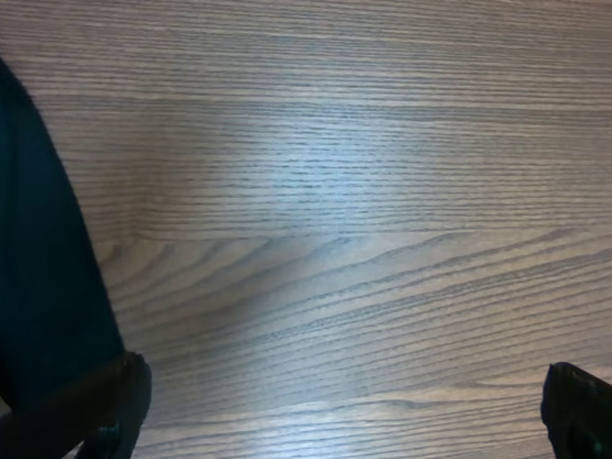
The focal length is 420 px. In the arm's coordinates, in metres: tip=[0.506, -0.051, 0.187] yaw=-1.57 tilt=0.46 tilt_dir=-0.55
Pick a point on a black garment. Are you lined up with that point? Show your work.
Black garment: at (29, 305)
Going straight down, the gripper lands at: (276, 261)
Gap right in the image ≈ -0.142 m
Gap up in the image ≈ -0.021 m
Image right, in the arm's axes = (cos(yaw), sin(yaw)) = (cos(-1.57), sin(-1.57)) = (0.001, -1.000)
Image up, in the arm's axes = (-sin(yaw), cos(yaw)) = (1.000, 0.001)
Move = gap right × image right + gap up × image up = -0.142 × (0.001, -1.000) + (-0.021) × (1.000, 0.001) = (-0.021, 0.142) m
New position = tip + move = (0.506, -0.051) + (-0.021, 0.142) = (0.485, 0.091) m
Distance to move = √((-0.021)² + 0.142²) = 0.144 m
Lined up (within 0.02 m)? 0.144 ≥ 0.02, so no
